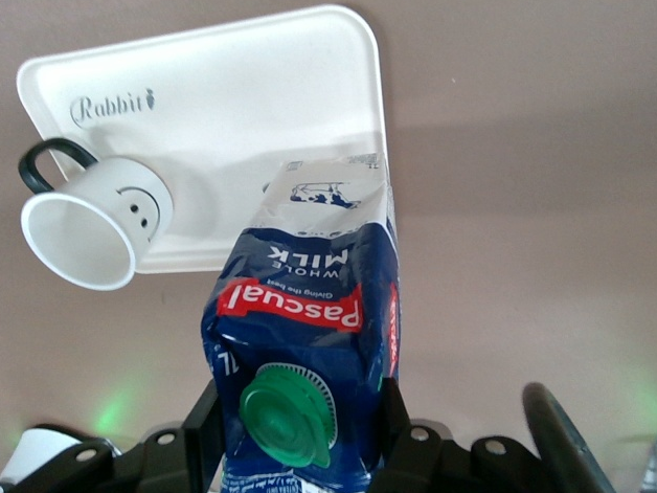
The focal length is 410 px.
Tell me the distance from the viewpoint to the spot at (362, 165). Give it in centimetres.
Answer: 26.8 centimetres
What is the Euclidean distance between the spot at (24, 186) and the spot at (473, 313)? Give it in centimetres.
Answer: 48.3 centimetres
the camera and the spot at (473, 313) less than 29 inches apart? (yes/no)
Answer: Yes
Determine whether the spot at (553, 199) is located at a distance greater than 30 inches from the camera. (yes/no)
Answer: No
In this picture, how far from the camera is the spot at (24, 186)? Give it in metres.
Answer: 0.410 metres
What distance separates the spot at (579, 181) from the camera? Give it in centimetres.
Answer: 33.1 centimetres
